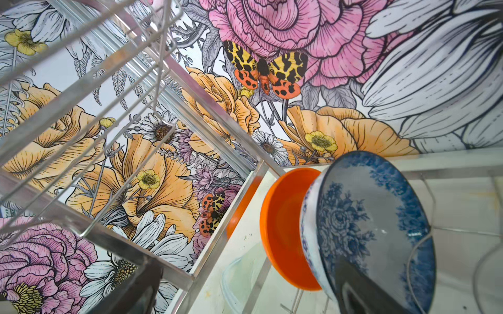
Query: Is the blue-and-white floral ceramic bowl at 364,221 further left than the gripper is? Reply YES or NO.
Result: NO
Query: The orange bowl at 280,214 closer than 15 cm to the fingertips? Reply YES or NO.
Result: YES
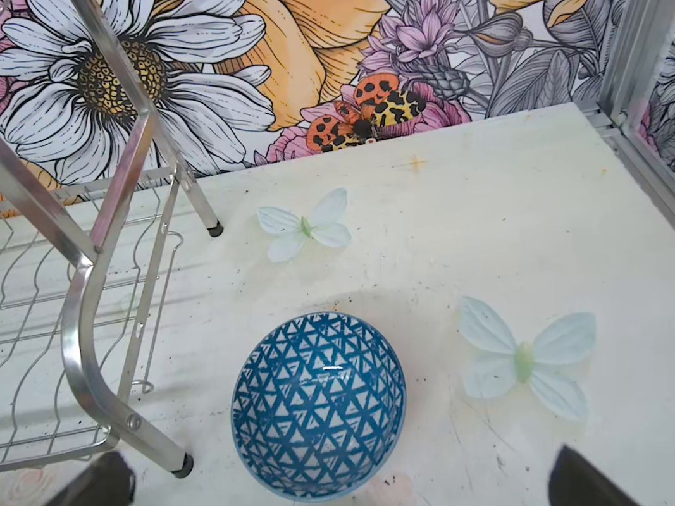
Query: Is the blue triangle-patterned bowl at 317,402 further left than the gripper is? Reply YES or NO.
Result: YES
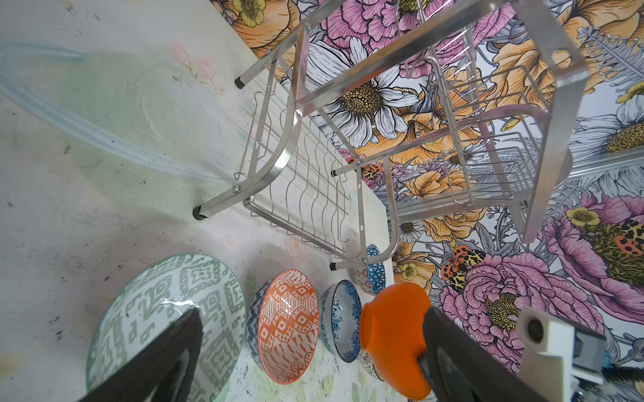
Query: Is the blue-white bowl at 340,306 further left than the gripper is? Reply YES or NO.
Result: NO
